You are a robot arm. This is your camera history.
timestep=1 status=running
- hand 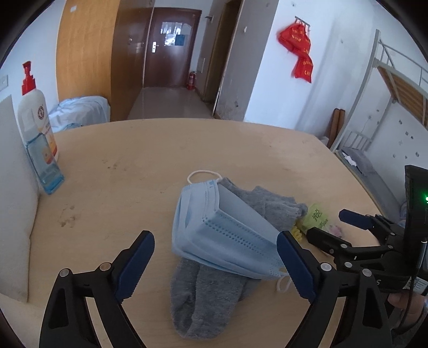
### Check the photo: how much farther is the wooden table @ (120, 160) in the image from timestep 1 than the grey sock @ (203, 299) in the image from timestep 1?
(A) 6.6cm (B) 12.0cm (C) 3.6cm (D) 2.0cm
(B)

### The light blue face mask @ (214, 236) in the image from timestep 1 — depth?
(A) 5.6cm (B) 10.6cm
(B)

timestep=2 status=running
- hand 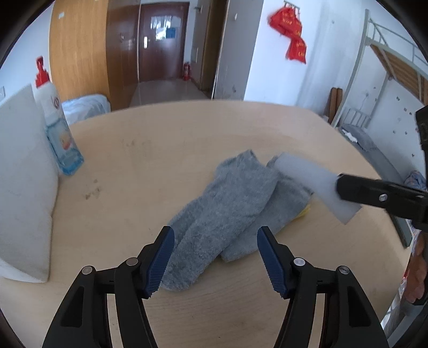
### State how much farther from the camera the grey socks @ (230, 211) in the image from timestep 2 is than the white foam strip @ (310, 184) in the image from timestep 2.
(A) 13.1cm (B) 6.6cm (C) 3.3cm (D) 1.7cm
(C)

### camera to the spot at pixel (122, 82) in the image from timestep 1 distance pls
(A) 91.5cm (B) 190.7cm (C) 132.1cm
(C)

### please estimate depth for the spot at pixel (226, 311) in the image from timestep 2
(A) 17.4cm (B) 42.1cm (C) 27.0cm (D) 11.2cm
(D)

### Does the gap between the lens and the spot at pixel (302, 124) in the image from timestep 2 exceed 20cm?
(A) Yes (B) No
(A)

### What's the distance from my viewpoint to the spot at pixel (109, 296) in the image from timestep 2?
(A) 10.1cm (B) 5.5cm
(A)

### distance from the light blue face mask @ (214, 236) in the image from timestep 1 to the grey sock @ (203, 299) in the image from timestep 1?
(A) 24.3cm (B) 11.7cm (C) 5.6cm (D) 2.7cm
(C)

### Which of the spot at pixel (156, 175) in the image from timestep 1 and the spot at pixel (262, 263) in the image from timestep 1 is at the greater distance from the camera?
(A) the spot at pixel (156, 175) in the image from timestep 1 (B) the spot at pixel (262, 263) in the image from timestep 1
(A)

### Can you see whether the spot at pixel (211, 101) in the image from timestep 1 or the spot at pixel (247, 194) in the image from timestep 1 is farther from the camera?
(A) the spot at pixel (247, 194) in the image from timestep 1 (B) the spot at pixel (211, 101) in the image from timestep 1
(B)

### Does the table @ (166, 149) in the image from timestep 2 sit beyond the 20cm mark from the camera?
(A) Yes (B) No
(A)

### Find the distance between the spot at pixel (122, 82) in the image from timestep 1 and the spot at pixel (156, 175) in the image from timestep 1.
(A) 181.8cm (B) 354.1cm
(A)

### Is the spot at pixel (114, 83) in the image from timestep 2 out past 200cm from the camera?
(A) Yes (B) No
(B)

